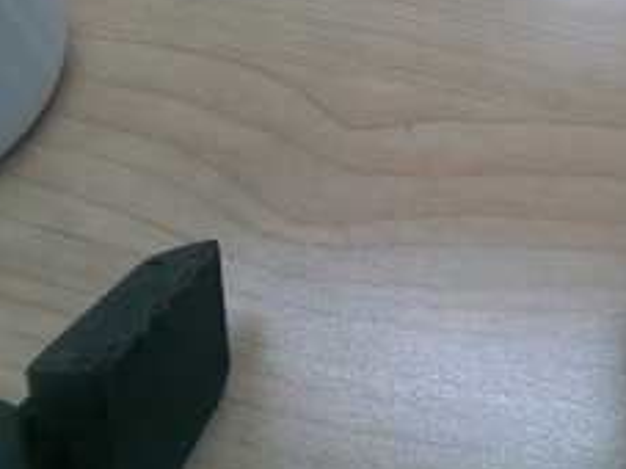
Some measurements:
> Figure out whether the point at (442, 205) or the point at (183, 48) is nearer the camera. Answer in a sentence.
Looking at the point at (183, 48) and the point at (442, 205), the camera sits closer to the point at (442, 205).
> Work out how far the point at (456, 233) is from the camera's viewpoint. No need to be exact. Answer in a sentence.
Measured from the camera, the point at (456, 233) is 115 mm away.
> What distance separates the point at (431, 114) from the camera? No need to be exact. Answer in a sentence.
The z-distance from the camera to the point at (431, 114) is 129 mm.
